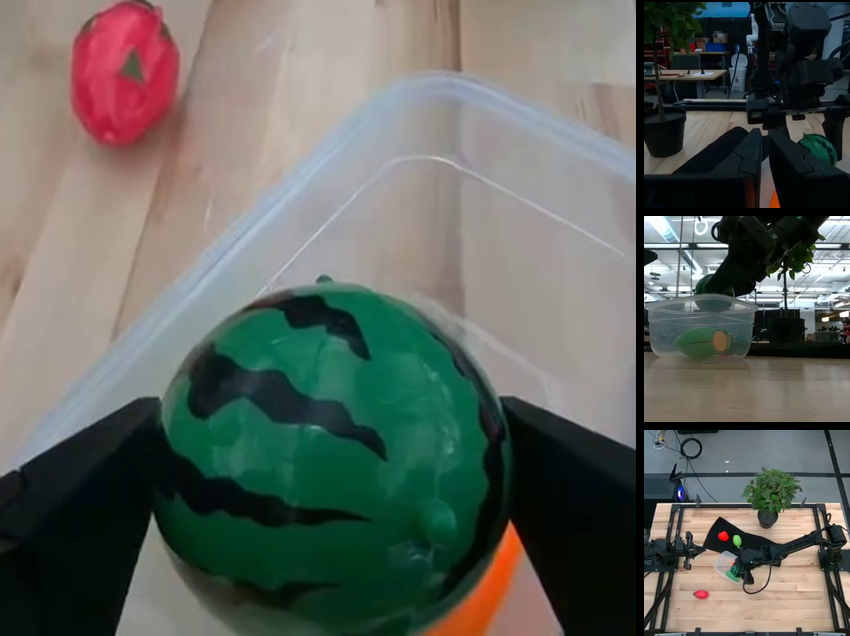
[request] Determine whether point (x=299, y=561) or point (x=96, y=218) is closer to the camera.
[reply] Point (x=299, y=561).
[request] Tell me if point (x=589, y=528) is farther away than point (x=438, y=188). Write 1 for yes and 0 for no.
[reply] 0
[request] What's the depth of point (x=19, y=295) in this frame (centimeters)?
[reply] Approximately 23.2 centimetres.
[request] Tell me the distance between the camera and the dark striped green produce @ (x=327, y=454). In centimeters, please.
[reply] Approximately 8.1 centimetres.
[request] how far away is point (x=286, y=322) from the camera in this shot
In centimeters, please.
[reply] Approximately 9.2 centimetres.
